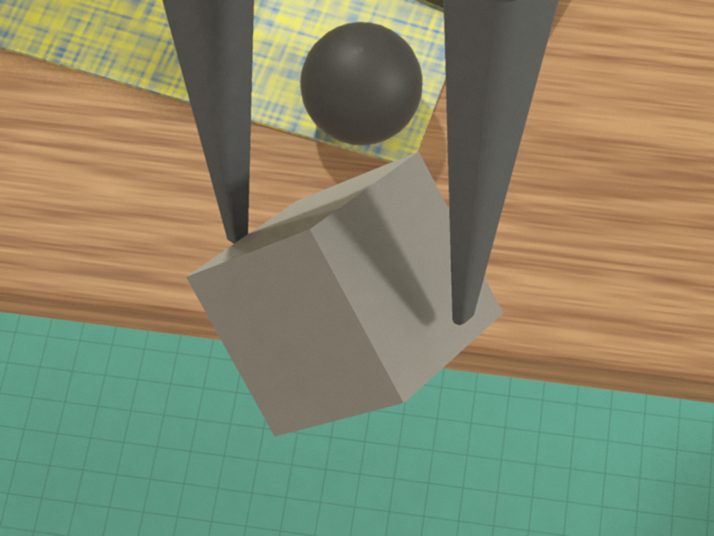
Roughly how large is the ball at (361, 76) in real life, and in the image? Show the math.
True size ~ 5.6 cm
Edge pixels: (361, 21), (361, 145)
Size in the image = 145 - 21 = 124 px
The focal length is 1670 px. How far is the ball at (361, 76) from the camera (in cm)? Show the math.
Depth = focal length * true size / size in the image = 1670 * 5.6 / 124 = 75.4 cm
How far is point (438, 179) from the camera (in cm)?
78.1
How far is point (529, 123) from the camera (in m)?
0.79
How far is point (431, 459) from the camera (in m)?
1.52
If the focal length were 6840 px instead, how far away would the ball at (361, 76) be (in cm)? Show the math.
Depth = focal length * true size / size in the image = 6840 * 5.6 / 124 = 308.9 cm
